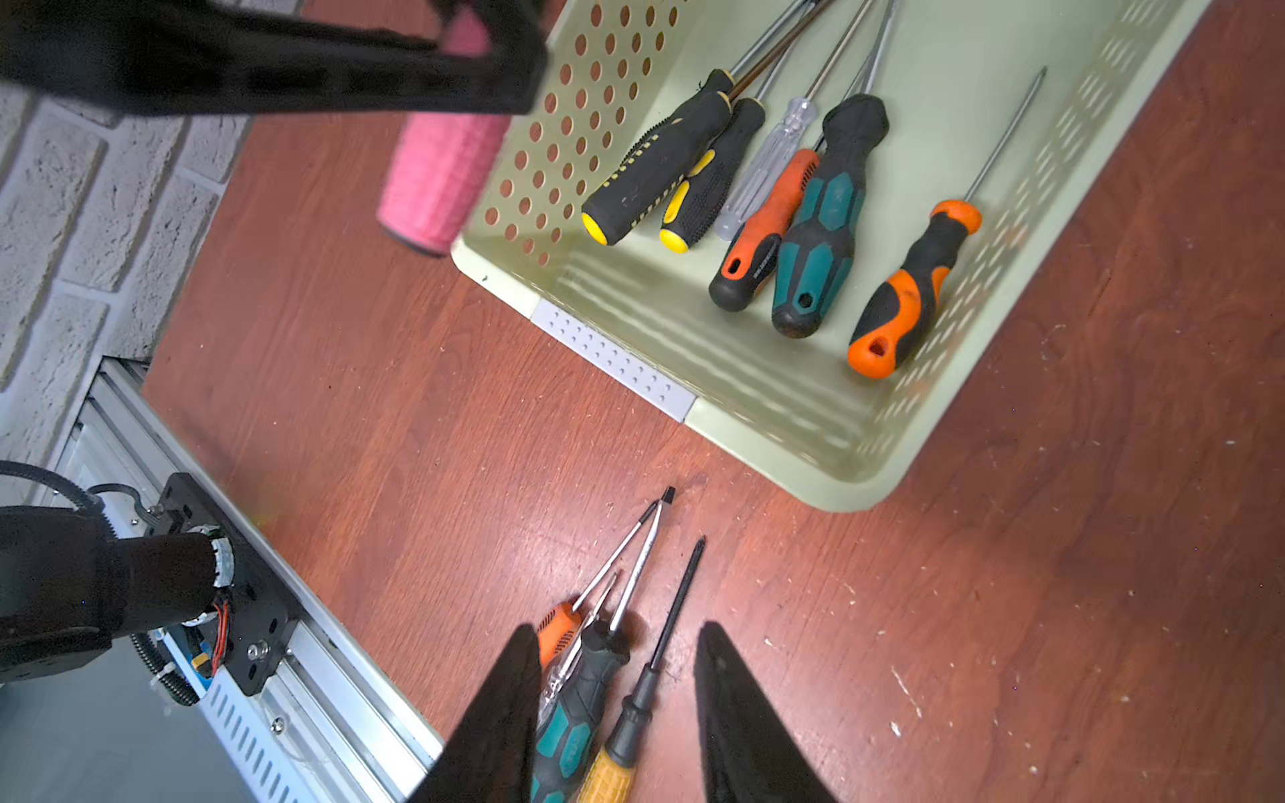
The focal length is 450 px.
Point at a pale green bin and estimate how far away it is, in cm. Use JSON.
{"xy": [586, 121], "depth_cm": 25.6}
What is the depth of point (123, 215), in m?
0.47
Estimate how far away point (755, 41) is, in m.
0.26
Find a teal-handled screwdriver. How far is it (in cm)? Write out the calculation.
Position in the image: (564, 740)
Edges: (581, 636), (628, 655)
Span in pixels = √((628 - 581)² + (655 - 636)²) = 51 px
Real span ≈ 2.5 cm
Distance = focal length × real span / span in pixels = 450 × 2.5 / 51 = 22.1 cm
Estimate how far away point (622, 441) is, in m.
0.26
